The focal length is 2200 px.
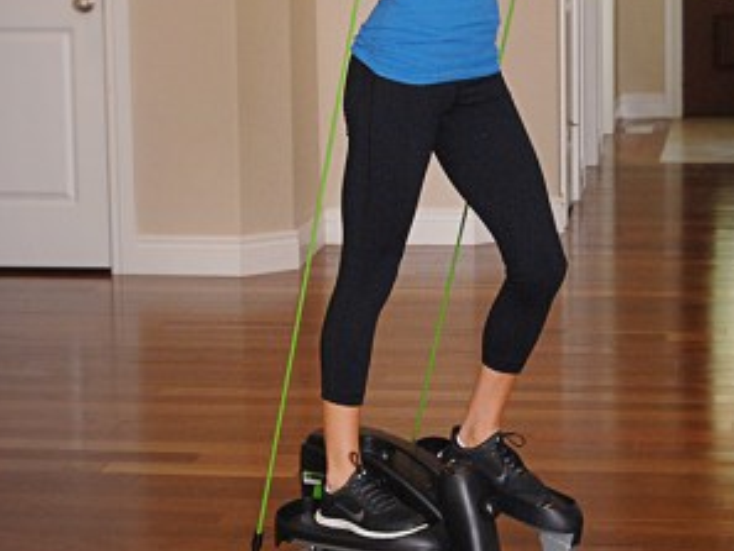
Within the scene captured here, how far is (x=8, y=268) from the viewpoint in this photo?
7.64m

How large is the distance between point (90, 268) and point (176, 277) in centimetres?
35

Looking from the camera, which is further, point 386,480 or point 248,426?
point 248,426

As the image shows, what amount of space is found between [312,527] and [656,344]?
231 cm

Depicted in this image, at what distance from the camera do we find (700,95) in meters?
12.0

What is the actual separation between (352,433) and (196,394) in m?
1.73

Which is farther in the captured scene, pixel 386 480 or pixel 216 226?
pixel 216 226

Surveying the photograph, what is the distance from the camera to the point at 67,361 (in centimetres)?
610

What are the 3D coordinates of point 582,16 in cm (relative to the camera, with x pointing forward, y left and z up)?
(946, -93, 112)

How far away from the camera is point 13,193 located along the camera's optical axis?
7.60 metres

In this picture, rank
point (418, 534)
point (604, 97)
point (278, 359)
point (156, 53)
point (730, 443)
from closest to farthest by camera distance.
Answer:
point (418, 534), point (730, 443), point (278, 359), point (156, 53), point (604, 97)

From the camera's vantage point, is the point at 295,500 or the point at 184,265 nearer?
the point at 295,500

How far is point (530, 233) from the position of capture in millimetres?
3821

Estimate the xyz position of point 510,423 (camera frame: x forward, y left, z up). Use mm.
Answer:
(5245, -341, -352)

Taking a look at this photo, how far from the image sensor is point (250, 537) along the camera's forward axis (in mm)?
4361

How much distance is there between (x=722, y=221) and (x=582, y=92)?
1259 mm

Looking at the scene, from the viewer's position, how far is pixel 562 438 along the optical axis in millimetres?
5085

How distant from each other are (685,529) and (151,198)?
11.5 ft

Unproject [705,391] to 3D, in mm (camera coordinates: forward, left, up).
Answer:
(5522, -851, -292)

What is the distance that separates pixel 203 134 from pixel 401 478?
144 inches

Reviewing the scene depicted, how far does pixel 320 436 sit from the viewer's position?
160 inches

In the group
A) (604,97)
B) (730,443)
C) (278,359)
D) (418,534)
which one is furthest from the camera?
(604,97)

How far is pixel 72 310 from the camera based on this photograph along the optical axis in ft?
22.6
